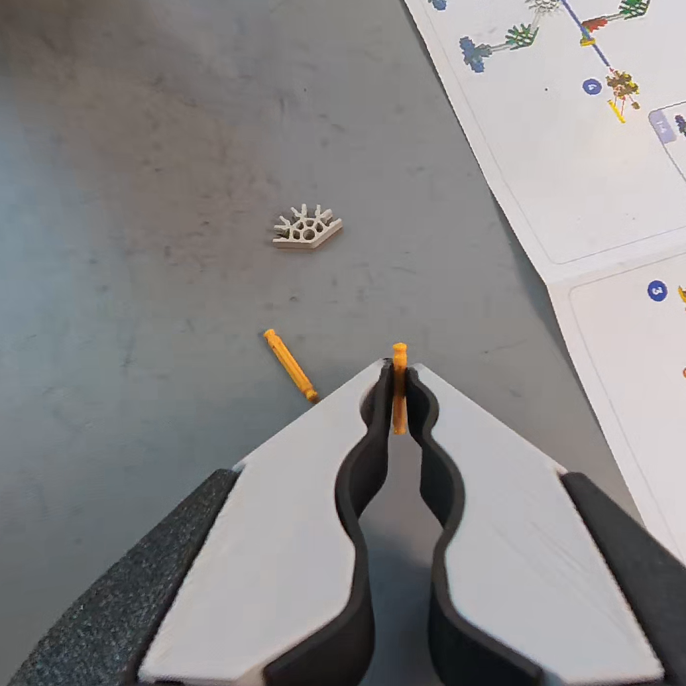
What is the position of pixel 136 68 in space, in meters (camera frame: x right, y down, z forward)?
(-0.070, -0.093, 0.217)

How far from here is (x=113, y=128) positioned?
0.207 m

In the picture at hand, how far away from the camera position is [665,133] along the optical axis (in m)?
0.193

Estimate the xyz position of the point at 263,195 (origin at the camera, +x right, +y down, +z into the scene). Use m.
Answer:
(-0.024, -0.046, 0.193)

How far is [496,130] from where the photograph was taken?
198 mm

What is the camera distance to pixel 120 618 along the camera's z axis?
69mm

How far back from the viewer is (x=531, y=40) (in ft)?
0.698

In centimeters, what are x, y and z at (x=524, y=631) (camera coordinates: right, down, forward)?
(2.4, 3.7, 6.1)

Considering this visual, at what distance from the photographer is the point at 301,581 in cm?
7.2

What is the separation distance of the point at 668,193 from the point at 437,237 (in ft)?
0.270

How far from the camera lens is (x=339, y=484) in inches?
3.58

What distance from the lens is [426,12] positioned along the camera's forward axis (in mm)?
220

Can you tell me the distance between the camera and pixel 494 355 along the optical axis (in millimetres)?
164
